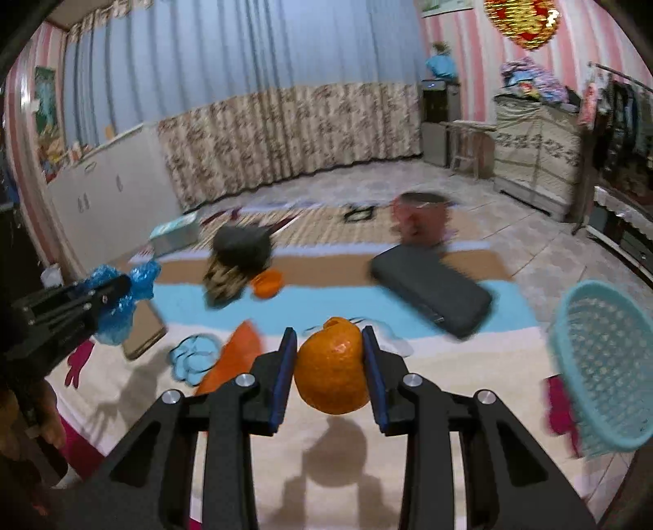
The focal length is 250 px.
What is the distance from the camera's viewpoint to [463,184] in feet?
6.42

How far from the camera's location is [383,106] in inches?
91.41

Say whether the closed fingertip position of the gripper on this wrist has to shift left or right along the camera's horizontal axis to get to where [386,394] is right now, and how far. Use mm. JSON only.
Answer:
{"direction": "right", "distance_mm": 18}

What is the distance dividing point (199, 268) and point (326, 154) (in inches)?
94.67

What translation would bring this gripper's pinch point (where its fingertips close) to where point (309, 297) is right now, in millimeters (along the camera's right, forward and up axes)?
(-22, 168, 1)

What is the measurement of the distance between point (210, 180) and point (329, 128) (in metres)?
1.30

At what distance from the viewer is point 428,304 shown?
246 millimetres

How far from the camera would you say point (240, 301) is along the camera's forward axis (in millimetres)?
304

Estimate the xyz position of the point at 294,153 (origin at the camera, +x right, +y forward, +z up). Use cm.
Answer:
(-33.0, 231.0, 113.5)

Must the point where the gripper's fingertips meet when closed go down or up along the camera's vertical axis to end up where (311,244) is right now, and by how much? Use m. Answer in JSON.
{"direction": "up", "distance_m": 0.073}

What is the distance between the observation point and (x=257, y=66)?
5.506ft

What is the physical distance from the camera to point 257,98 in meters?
1.85

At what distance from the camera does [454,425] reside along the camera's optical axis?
5.9cm

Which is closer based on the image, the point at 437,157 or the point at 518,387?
the point at 518,387

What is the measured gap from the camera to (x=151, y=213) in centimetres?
148.5

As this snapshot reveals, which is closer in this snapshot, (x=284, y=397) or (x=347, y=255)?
(x=284, y=397)

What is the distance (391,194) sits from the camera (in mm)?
1834

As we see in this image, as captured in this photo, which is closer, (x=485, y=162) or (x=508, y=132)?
(x=508, y=132)

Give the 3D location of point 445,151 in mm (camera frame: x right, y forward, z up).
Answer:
(1299, 2327, 1273)

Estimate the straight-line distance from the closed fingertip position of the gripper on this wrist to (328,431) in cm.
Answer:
9.6

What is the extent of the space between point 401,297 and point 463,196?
1.85 metres

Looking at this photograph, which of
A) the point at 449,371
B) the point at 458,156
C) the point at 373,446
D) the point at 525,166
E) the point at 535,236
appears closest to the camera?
the point at 373,446

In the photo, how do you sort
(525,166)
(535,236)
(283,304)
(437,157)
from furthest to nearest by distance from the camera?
(437,157), (525,166), (535,236), (283,304)

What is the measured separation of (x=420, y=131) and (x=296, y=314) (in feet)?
10.21

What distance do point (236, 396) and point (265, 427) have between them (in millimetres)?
13

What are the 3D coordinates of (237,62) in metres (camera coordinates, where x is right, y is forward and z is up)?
(-0.807, 1.586, 1.842)

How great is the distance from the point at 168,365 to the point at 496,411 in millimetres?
290
